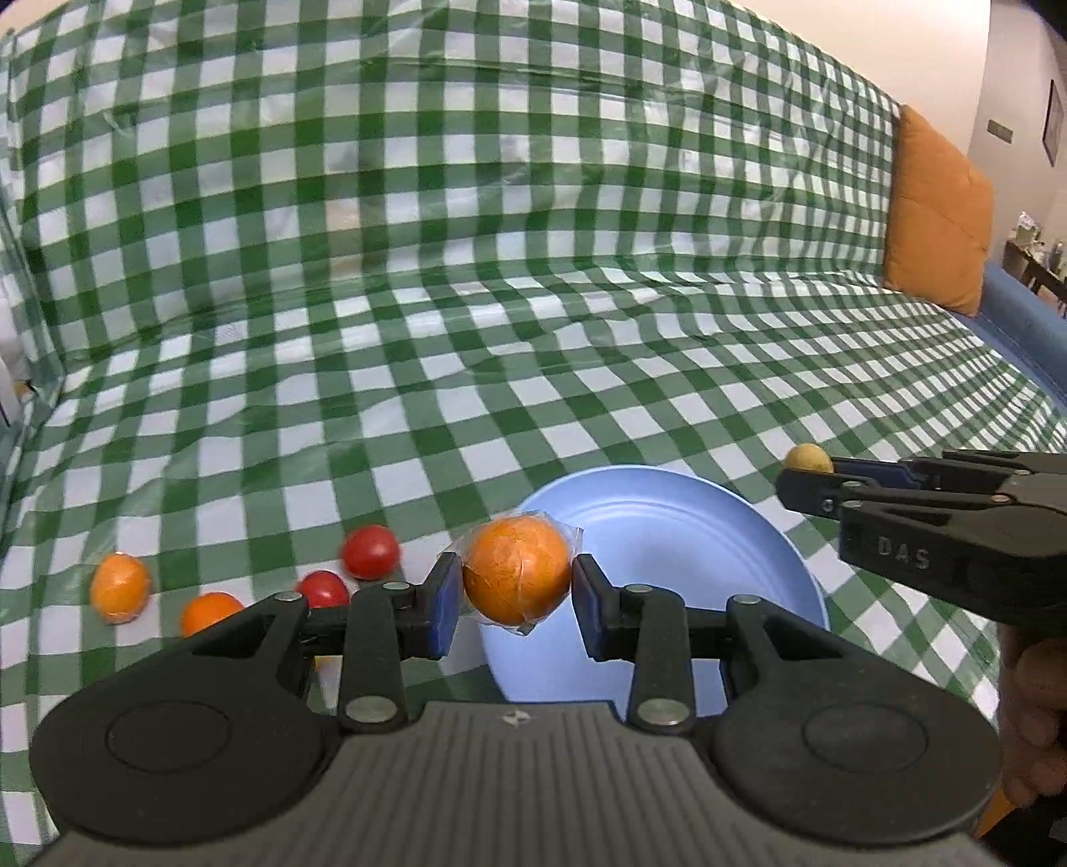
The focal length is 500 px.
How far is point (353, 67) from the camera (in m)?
0.35
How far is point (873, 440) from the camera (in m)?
0.41
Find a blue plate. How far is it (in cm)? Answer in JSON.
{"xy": [653, 525], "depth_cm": 30.6}
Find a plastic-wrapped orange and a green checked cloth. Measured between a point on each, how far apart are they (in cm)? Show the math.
Plastic-wrapped orange: at (517, 564), depth: about 13.6 cm
Green checked cloth: at (331, 266), depth: about 45.2 cm
Gap across the image: about 28.5 cm
Depth gap = 45.2 - 13.6 = 31.6 cm
Straight-line distance = sqrt(gap across the image^2 + depth gap^2) = sqrt(28.5^2 + 31.6^2) = 42.6 cm
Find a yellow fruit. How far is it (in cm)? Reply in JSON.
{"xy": [805, 455], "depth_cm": 20.5}
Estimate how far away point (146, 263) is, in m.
0.35
